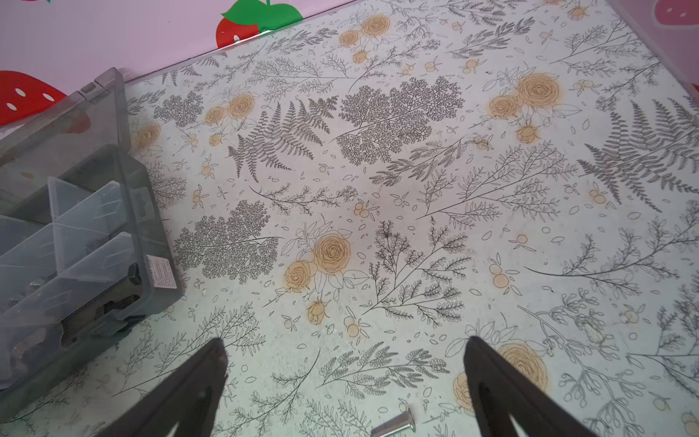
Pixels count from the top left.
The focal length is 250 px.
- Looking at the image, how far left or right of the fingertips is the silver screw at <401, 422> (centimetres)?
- From here, 4.5 centimetres right.
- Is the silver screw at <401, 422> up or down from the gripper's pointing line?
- It's down.
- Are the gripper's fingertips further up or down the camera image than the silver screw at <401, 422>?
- In the camera image, the gripper's fingertips appear further up.
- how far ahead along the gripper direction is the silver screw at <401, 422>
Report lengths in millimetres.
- 45 millimetres ahead.
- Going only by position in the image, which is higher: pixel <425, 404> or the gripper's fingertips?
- In the image, the gripper's fingertips appear higher than pixel <425, 404>.
